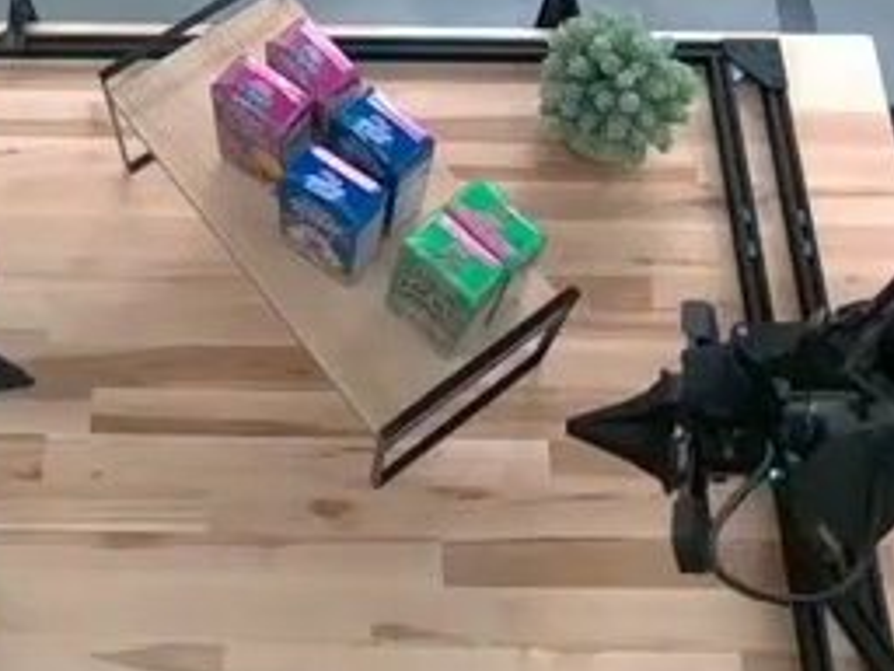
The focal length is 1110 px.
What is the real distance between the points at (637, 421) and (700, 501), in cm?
8.4
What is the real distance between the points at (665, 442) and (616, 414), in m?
0.04
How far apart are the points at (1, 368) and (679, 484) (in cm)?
49.3
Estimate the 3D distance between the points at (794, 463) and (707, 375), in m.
0.09
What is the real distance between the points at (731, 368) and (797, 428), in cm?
6.5
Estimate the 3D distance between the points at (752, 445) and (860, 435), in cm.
6.1
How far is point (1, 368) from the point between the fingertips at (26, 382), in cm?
2.1
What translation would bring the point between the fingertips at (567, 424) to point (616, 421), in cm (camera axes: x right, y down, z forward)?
3.0, -0.5, -1.5
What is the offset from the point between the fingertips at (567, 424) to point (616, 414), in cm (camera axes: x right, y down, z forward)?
2.8, -1.1, -2.1
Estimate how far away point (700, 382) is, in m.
0.68
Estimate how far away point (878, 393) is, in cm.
66.1
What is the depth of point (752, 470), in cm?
71.2
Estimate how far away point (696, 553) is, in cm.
67.8
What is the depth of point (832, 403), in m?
0.70
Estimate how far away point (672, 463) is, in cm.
72.5
